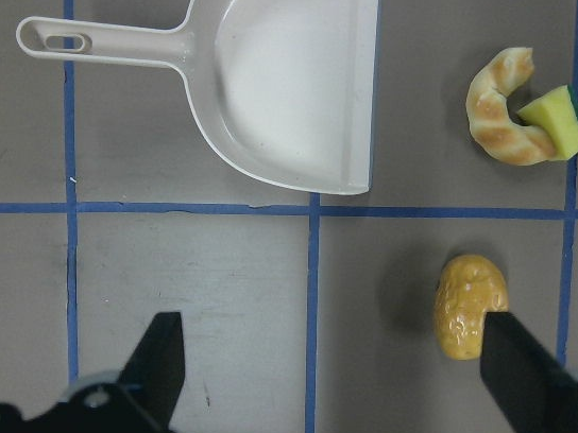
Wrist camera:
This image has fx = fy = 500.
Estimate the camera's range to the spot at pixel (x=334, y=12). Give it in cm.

approximately 45.5 cm

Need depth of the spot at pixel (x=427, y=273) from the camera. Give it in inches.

approximately 18.6 in

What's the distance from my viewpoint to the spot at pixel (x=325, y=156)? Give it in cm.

approximately 46.5 cm

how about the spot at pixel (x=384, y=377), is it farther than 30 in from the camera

no

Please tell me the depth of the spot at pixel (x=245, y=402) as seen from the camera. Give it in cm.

approximately 49.1 cm

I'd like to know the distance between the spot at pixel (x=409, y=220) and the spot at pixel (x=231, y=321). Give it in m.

approximately 0.197 m

